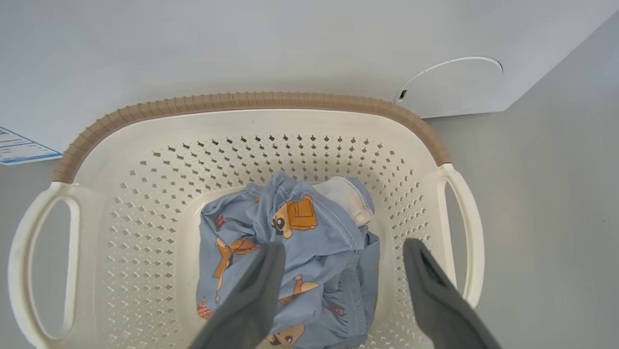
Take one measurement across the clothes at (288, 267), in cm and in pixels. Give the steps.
Real size ≈ 17.4 cm
Edges: (198, 262), (378, 272)
Apparent size = √((378 − 198)² + (272 − 262)²) = 180 px
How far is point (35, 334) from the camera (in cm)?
17.2
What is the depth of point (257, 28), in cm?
18.4
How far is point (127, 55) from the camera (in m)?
0.184
